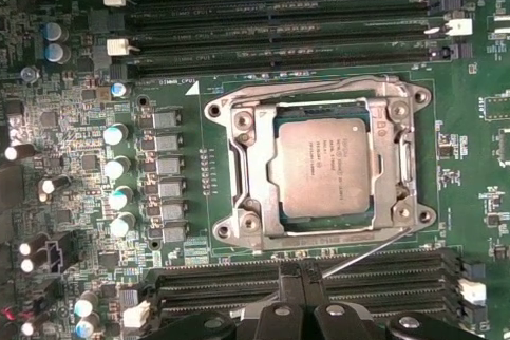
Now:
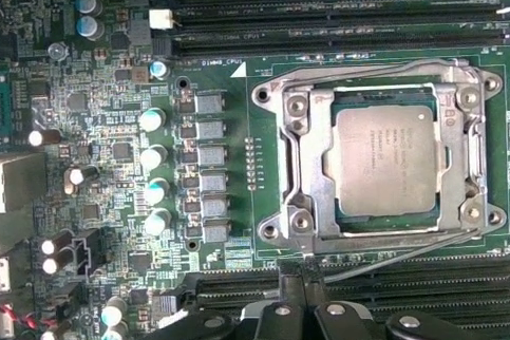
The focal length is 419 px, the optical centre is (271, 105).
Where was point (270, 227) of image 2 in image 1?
[224, 228]
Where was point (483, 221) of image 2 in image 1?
[413, 220]
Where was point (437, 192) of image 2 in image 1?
[371, 195]
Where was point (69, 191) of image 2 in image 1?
[43, 199]
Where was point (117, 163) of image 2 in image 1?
[86, 173]
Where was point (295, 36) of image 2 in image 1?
[242, 57]
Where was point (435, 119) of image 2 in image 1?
[368, 130]
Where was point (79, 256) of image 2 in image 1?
[52, 256]
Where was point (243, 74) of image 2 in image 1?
[196, 92]
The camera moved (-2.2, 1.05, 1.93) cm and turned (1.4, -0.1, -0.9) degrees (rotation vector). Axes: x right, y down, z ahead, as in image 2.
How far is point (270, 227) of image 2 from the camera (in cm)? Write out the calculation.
Match in image 1: (224, 228)
Lens distortion: small
Corrected for the turn = (224, 228) rotated by (-1.4, 0.1, 0.9) degrees = (222, 238)
Disparity in x = 222 - 270 = -48 px
Pixels from centre = 222 - 271 = -49 px
Depth = (focal length * move right - pixels from centre * move ahead) / disparity = (419 * (-2.2) - (-49) * 1.93) / (-48) = (-921.8 - (-94.57)) / (-48) = -827.23 / (-48) = 17.2 cm
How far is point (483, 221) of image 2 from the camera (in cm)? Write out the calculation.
Match in image 1: (413, 220)
Lens distortion: small
Corrected for the turn = (413, 220) rotated by (-1.4, 0.1, 0.9) degrees = (413, 233)
Disparity in x = 413 - 483 = -70 px
Pixels from centre = 413 - 271 = 142 px
Depth = (focal length * move right - pixels from centre * move ahead) / disparity = (419 * (-2.2) - 142 * 1.93) / (-70) = (-921.8 - 274.06) / (-70) = -1195.86 / (-70) = 17.1 cm
